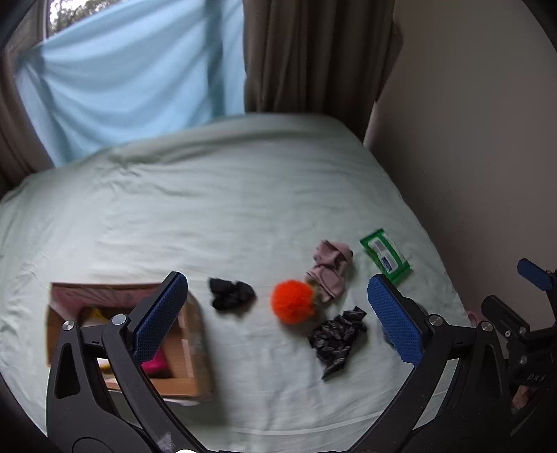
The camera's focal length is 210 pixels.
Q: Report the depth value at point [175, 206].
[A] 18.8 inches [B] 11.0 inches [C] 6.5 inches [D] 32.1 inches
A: A
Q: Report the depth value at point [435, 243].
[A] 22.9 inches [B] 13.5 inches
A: A
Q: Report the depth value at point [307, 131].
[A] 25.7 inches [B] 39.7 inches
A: A
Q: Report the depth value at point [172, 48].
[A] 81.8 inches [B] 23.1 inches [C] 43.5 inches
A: B
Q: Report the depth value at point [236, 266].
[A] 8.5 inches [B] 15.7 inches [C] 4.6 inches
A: B
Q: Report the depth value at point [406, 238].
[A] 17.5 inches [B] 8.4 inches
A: A
